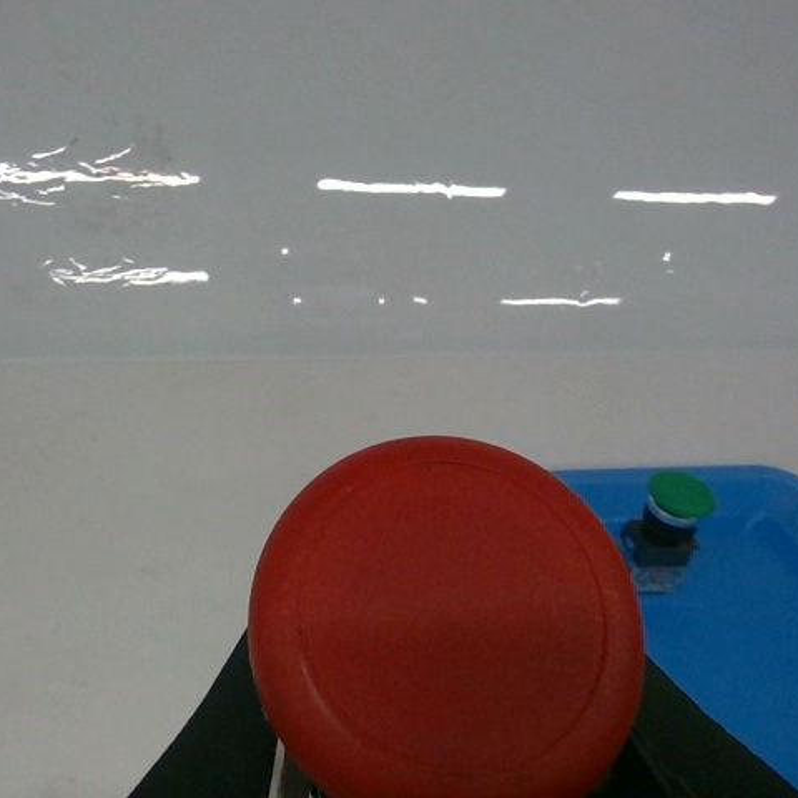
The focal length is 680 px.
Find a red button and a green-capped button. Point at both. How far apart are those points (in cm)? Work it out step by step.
Red button: pixel (446, 630), depth ≈ 6.3 cm
Green-capped button: pixel (679, 494), depth ≈ 38.6 cm
Offset across the image ≈ 17.6 cm
Depth offset = 38.6 − 6.3 = 32.3 cm
Distance = √(offset across the image² + depth offset²) = √(17.6² + 32.3²) = 36.8 cm
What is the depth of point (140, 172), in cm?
56.1
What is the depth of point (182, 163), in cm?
56.5
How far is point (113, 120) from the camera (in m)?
0.544
